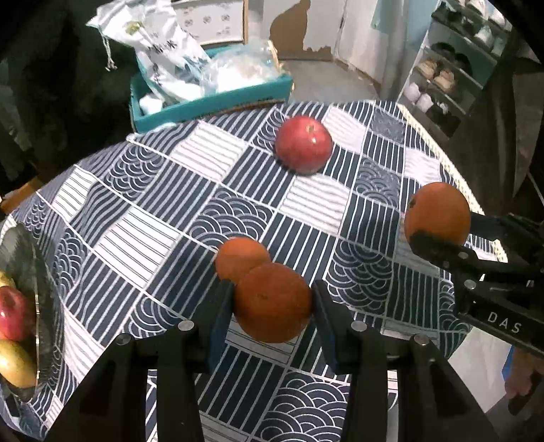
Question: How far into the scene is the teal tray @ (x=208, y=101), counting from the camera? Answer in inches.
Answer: Around 14.3 in

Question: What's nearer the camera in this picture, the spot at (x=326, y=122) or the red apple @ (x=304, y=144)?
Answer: The red apple @ (x=304, y=144)

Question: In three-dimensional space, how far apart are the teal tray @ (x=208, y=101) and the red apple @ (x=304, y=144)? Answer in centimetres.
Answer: Around 25.4 cm

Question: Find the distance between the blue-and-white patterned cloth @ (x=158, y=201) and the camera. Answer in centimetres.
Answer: Around 22.2 cm

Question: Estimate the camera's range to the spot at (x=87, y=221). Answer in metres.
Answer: Around 0.187 m

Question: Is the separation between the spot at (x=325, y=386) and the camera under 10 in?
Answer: Yes

